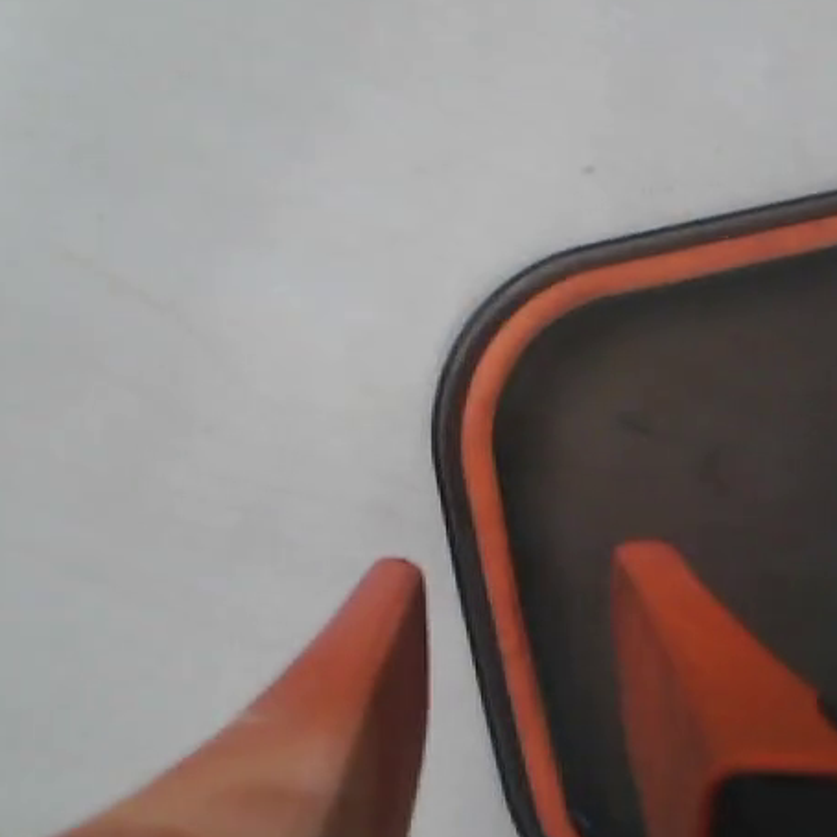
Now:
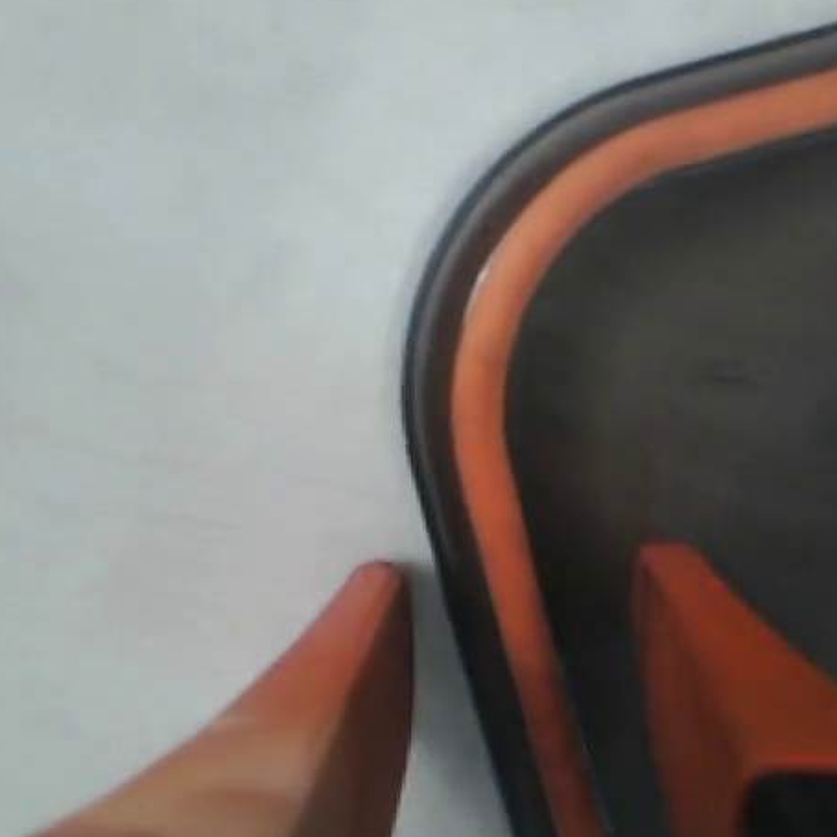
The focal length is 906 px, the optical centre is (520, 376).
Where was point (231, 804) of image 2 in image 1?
on the gripper
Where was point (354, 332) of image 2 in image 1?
[409, 392]
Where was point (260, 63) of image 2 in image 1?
[368, 237]
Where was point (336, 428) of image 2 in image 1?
[394, 450]
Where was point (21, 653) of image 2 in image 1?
[197, 574]
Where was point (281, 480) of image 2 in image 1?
[359, 479]
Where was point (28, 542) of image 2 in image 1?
[209, 506]
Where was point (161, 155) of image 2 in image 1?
[308, 286]
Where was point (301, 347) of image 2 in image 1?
[377, 399]
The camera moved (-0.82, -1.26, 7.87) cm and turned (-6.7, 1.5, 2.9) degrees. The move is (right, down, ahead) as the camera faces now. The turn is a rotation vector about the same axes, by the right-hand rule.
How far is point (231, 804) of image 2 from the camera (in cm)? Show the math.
Match in image 1: it moves with the camera, so can't triangulate
Depth ≈ 6.6 cm
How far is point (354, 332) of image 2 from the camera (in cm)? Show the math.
Match in image 1: (409, 392)
Lens distortion: small
Without the rotation = (409, 392) rotated by (6.7, -1.5, -2.9) degrees = (383, 292)
Disparity in y = 292 - 332 = -40 px
Pixels from centre = 292 - 376 = -84 px
Depth = (focal length × move down - pixels from centre × move ahead) / disparity = (906 × (-1.26) - (-84) × 7.87) / (-40) = (-1141.56 - (-661.08)) / (-40) = -480.48 / (-40) = 12.0 cm
